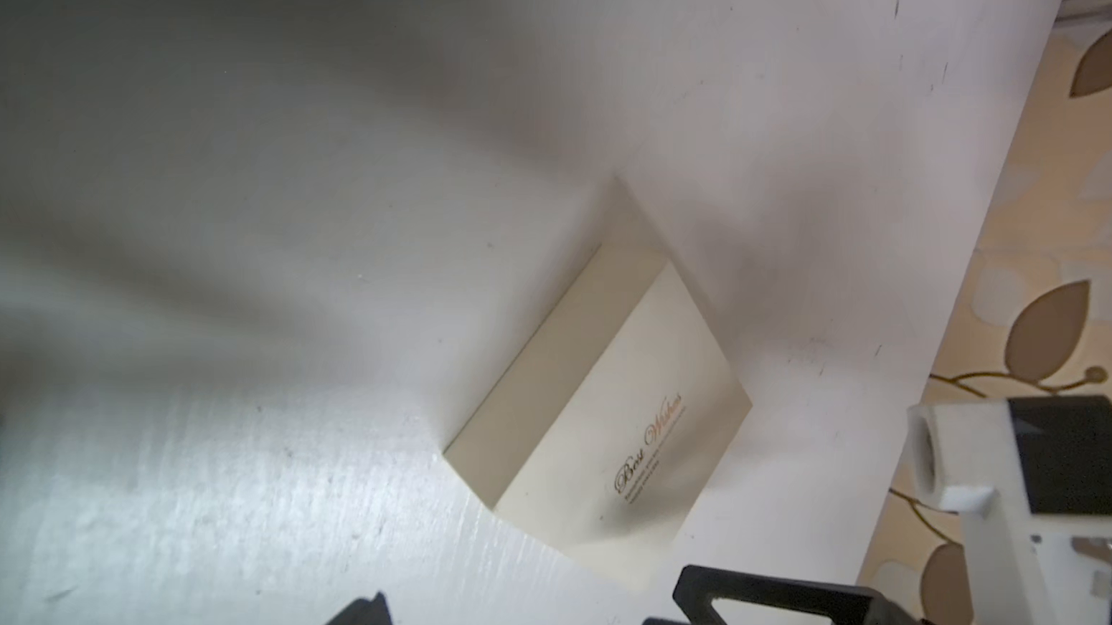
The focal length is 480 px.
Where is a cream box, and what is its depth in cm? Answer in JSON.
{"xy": [591, 446], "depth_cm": 16.6}
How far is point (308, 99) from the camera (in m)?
0.113
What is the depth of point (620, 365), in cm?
16.5
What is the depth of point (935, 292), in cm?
46.2
